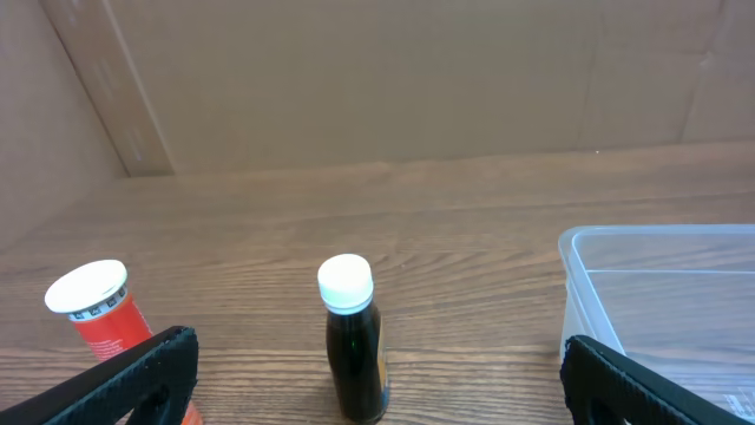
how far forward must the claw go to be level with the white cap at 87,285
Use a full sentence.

Depth-wise, along the approach, the white cap at 87,285 lies in front of the fingers by 3 inches.

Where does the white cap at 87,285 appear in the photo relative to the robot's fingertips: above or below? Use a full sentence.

The white cap at 87,285 appears above the robot's fingertips in the photo.

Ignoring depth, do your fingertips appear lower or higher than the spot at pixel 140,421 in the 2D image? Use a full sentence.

In the 2D image, the fingertips appear higher than the spot at pixel 140,421.

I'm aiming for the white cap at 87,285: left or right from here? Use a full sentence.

The white cap at 87,285 lies to the gripper's left.

